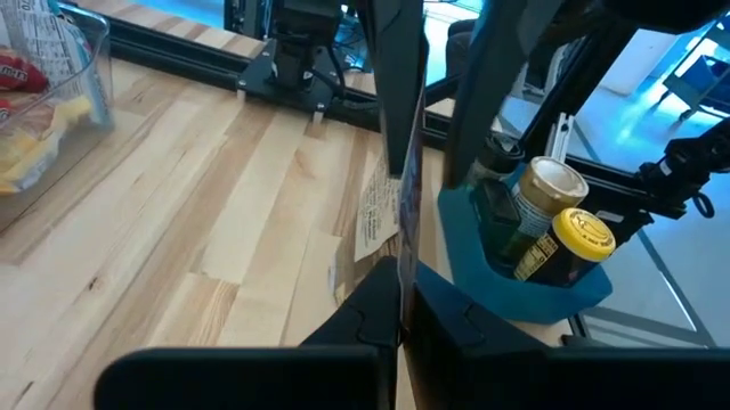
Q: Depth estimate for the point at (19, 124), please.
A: 29.0 cm
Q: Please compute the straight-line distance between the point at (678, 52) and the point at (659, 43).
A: 40.8 cm
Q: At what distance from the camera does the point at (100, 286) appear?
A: 27.3 cm
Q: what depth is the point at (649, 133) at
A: 318.4 cm
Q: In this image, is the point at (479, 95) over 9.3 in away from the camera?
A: no
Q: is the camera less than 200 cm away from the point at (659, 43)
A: no
